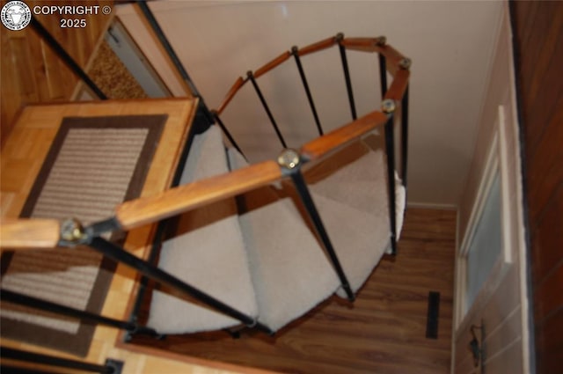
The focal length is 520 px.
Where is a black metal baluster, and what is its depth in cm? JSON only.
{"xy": [171, 282], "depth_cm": 127.0}
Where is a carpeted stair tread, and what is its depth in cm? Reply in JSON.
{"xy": [204, 253], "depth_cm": 178.0}
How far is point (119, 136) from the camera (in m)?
2.023
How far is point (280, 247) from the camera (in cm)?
187.5
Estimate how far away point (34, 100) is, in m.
2.293
